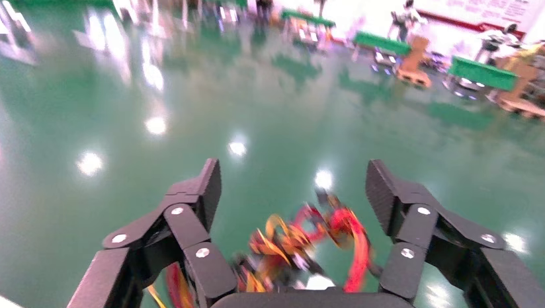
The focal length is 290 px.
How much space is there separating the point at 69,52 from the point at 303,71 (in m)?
2.920

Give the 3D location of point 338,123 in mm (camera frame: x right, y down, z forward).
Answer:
(685, -310, 2970)

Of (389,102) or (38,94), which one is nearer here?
(38,94)

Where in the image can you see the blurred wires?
[303, 242]

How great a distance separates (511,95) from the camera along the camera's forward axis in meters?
5.486

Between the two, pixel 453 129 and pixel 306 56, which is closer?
pixel 453 129

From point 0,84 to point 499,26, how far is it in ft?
27.159

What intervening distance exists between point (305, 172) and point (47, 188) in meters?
1.597

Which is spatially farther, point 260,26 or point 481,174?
point 260,26

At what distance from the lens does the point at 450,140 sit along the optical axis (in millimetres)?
3422

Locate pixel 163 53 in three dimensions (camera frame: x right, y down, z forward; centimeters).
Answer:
(-136.4, -125.7, 362.5)

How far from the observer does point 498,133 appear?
13.098 ft

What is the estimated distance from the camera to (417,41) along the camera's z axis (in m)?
5.494

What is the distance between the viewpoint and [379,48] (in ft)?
19.213

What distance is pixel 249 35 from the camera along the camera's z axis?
18.131 ft

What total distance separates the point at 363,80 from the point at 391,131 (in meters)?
1.653

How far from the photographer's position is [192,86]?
9.947ft

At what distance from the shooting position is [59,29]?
356.5cm
